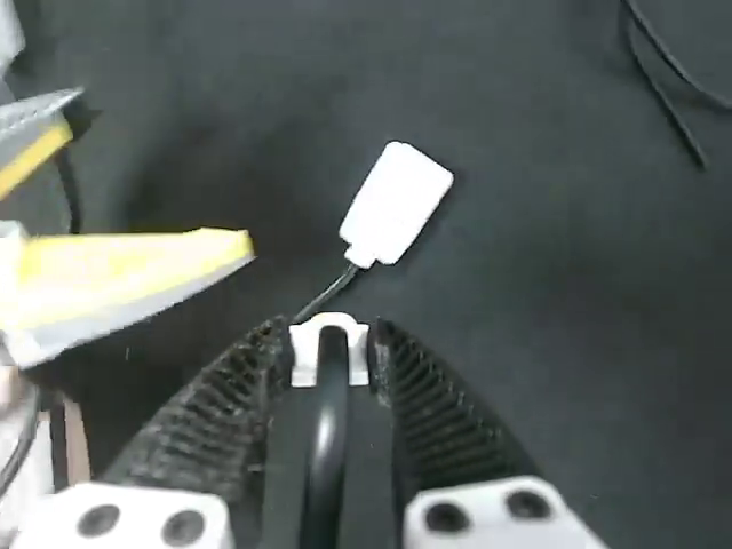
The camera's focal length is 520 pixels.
### Which is closest to the camera between the small white plug at pixel (305, 353) and the point at (300, 229)?
The small white plug at pixel (305, 353)

### I'd like the distance from the camera to the point at (335, 154).
~24.4 centimeters

### How far into the scene is the point at (726, 415), counting from the camera?
~26.4 centimeters

### what is distance of the point at (88, 168) to the camera
~24.6 centimeters

### what is distance of the point at (405, 65) to the camera
~23.6 centimeters

